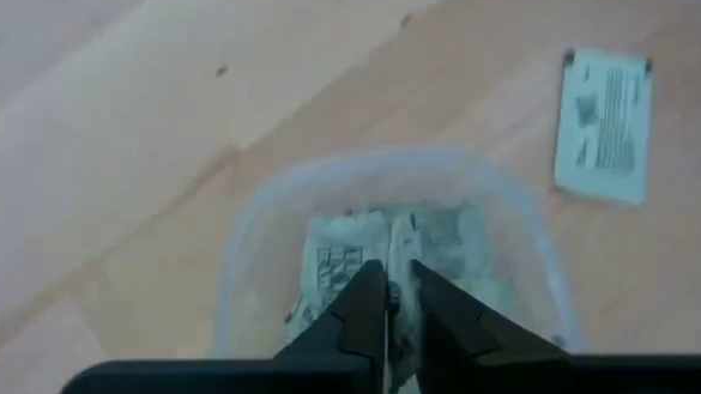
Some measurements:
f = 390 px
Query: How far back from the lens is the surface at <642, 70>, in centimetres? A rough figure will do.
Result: About 16 cm
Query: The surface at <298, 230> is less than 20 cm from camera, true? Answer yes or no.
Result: Yes
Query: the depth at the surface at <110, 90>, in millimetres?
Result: About 177 mm
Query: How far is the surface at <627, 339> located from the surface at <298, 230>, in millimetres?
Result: About 130 mm
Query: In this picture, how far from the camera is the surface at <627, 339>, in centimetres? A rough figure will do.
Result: About 14 cm
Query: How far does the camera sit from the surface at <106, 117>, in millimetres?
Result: About 174 mm
